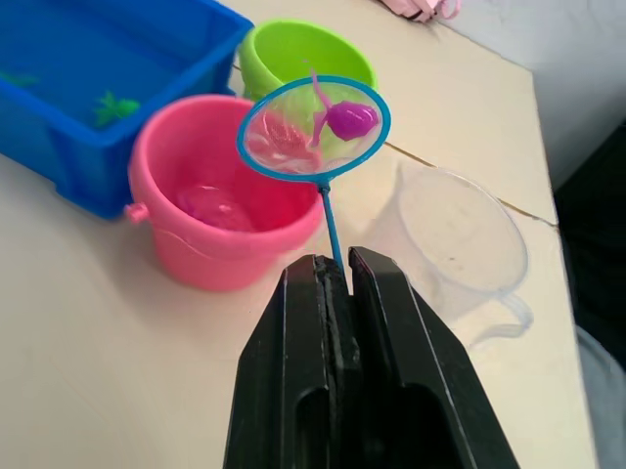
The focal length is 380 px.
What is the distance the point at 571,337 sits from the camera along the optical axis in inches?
13.73

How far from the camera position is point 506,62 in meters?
0.67

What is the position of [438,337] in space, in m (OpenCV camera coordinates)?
(0.021, 0.018, 0.063)

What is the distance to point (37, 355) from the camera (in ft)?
0.68

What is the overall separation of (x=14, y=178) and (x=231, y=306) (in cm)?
16.3

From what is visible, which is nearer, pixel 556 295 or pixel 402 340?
pixel 402 340

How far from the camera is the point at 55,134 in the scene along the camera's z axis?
209mm

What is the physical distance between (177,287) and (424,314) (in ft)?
0.69

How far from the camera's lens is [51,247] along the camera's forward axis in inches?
9.21

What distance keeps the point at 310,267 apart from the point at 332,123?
129mm

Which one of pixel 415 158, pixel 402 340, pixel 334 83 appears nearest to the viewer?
pixel 402 340

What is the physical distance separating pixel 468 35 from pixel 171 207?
0.65 meters

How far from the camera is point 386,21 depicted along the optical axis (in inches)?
22.38

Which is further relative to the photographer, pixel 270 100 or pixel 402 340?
pixel 270 100

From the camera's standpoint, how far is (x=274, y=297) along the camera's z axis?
2.88 inches

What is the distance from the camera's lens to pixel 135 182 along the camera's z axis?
0.668 feet

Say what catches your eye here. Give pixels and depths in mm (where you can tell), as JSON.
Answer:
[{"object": "pink fish", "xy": [350, 120], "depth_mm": 191}, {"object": "clear cup", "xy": [460, 243]}, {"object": "net", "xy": [314, 128]}]

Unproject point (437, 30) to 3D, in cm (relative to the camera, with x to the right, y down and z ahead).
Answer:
(20.3, -33.0, 62.5)
